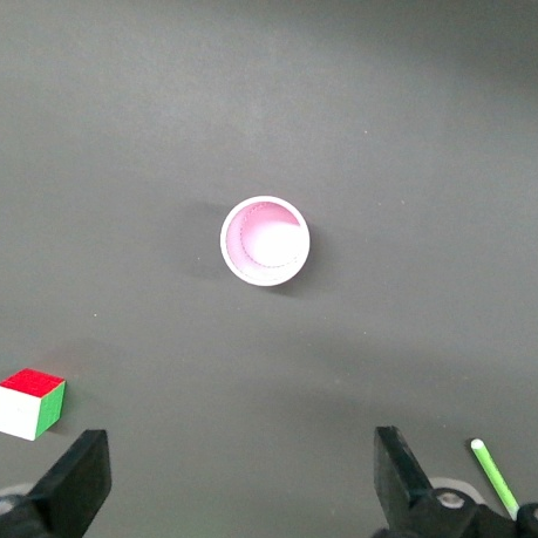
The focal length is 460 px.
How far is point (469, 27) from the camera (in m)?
0.49
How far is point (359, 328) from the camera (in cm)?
56.3
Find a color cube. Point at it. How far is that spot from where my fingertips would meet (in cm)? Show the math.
Where the fingertips would meet: pixel (243, 458), depth ≈ 16.4 cm
Color cube: pixel (28, 402), depth ≈ 55.6 cm
Ahead = object depth - fingertip depth = 55.6 - 16.4 = 39.2 cm
Right of the fingertips ≈ -29.0 cm
Down from the fingertips ≈ 8.1 cm
Total distance = sqrt(ahead^2 + right^2 + down^2) = sqrt(39.2^2 + (-29.0)^2 + 8.1^2) = 49.4 cm
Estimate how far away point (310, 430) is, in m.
0.59
